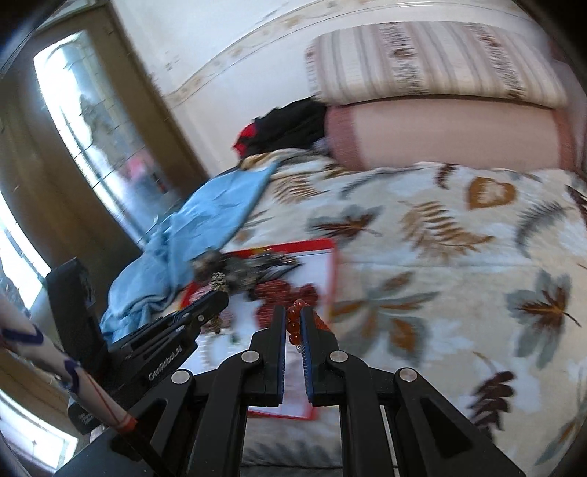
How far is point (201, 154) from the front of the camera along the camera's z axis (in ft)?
3.864

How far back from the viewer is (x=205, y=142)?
117.7 centimetres

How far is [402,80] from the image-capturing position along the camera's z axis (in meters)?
0.347

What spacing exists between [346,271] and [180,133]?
122.7cm

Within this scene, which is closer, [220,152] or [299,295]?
[299,295]

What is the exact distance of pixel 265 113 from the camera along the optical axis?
2.896ft

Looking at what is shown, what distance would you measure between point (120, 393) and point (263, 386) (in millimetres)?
94

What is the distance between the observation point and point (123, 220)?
0.866 m

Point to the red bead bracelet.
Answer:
[294, 319]

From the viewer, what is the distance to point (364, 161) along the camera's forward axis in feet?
1.847

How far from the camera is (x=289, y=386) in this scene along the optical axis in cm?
22.9

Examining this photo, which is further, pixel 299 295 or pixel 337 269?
pixel 337 269

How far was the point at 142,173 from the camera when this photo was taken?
0.921 m

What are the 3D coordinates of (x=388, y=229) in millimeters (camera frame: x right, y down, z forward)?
(168, -41, 356)

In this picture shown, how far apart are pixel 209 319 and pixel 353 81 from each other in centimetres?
57.0

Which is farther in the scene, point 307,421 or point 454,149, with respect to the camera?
point 454,149

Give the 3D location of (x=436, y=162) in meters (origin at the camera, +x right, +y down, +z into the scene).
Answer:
(0.374, -0.232, 0.453)

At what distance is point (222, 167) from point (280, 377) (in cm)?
141.1
